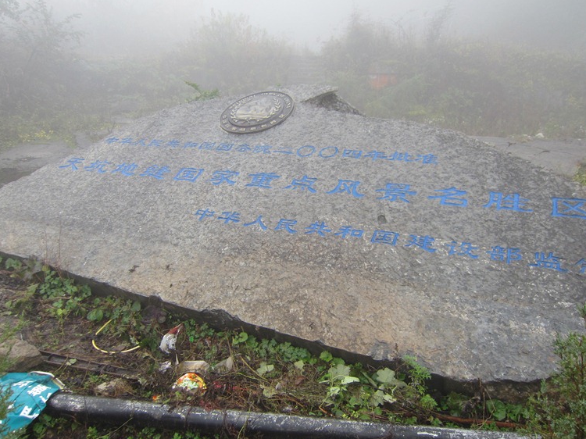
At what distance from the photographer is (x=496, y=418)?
5.76 feet

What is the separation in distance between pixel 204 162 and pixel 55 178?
149cm

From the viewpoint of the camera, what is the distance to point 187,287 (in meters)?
2.47

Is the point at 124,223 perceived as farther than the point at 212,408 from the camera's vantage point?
Yes

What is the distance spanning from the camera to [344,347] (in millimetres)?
2016

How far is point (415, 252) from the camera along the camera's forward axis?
234 cm

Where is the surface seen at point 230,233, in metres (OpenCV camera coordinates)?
(-0.43, 0.10, 2.72)

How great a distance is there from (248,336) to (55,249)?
5.68 feet

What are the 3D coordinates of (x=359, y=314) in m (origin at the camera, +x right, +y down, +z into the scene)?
(0.36, 0.51, 2.13)

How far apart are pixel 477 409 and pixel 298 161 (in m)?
2.00

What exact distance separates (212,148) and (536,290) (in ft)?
8.63

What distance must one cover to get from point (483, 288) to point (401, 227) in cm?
59

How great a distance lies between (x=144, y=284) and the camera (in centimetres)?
256

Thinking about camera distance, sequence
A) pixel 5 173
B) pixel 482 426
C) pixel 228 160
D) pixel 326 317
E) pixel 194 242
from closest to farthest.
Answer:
pixel 482 426 → pixel 326 317 → pixel 194 242 → pixel 228 160 → pixel 5 173

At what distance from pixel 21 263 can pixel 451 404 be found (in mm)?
3046

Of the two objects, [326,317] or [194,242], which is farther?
[194,242]

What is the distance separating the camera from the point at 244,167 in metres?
3.16

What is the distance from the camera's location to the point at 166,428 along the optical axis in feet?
5.87

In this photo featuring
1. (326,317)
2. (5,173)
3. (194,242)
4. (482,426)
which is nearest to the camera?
(482,426)

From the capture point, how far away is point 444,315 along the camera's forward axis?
205 centimetres

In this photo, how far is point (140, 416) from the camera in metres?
1.80

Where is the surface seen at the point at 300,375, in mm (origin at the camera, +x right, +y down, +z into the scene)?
(39, 805, 2032)

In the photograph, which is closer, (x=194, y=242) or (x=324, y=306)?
(x=324, y=306)
